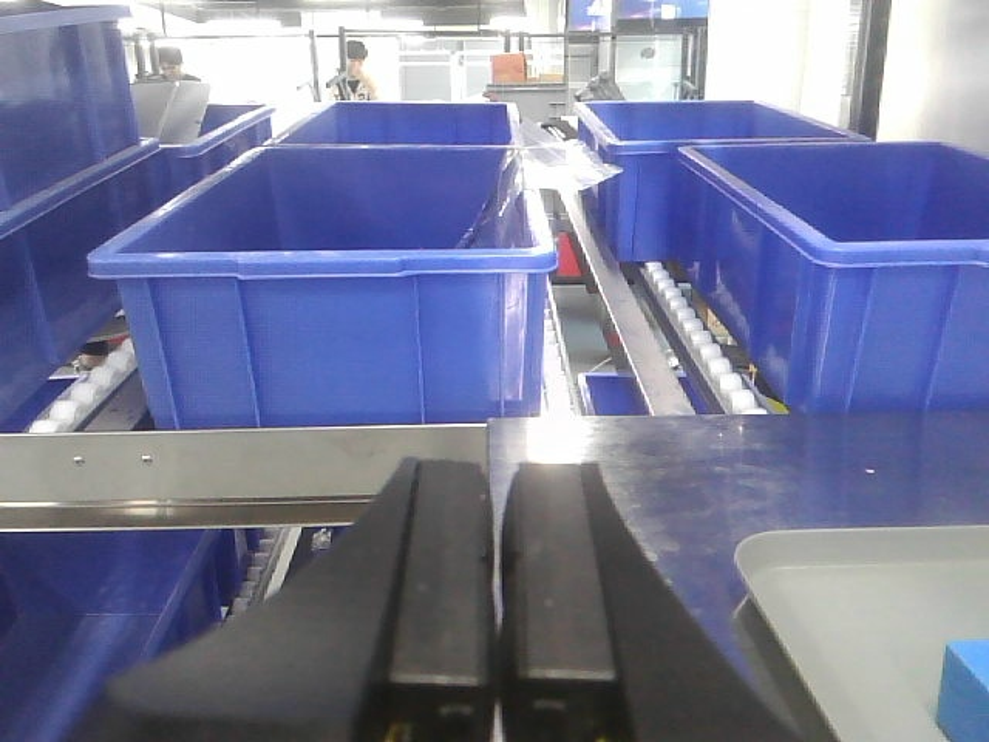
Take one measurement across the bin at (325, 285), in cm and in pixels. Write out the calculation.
True span ≈ 31.4 cm
Edge pixels: (121, 289), (546, 281)
Apparent span = √((546 - 121)² + (289 - 281)²) = 425 px
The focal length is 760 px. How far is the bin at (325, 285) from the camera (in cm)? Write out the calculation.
Distance = focal length × true span / apparent span = 760 × 31.4 / 425 = 56.2 cm
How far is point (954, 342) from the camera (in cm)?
59.1
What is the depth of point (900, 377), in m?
0.601
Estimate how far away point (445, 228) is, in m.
0.977
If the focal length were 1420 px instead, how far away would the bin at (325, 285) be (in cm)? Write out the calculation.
Distance = focal length × true span / apparent span = 1420 × 31.4 / 425 = 104.9 cm
